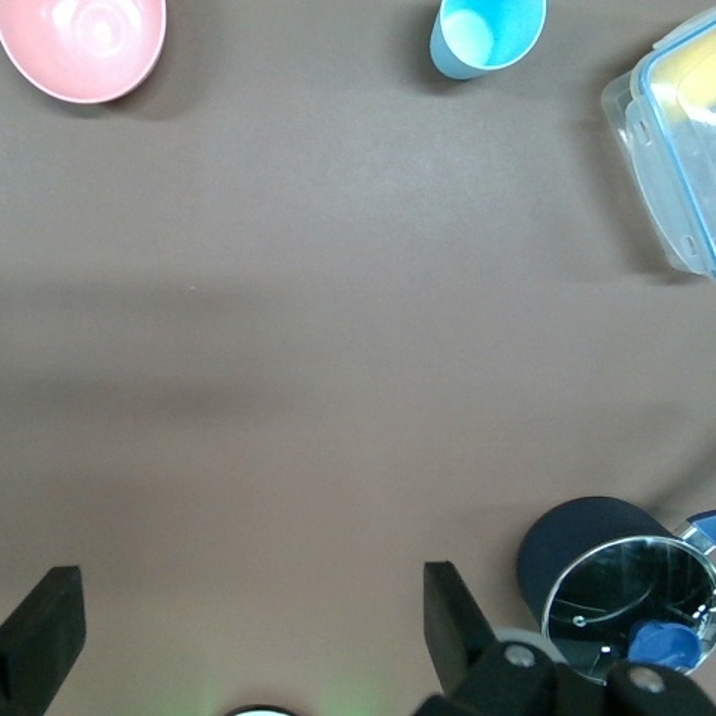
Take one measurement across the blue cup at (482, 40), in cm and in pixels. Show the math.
Physical size ≈ 7.9 cm
Opposite edges: (431, 40), (536, 40)
Apparent size = 536 - 431 = 105 px
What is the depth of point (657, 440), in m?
0.581
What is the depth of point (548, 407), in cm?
57.4
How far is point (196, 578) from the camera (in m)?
0.626
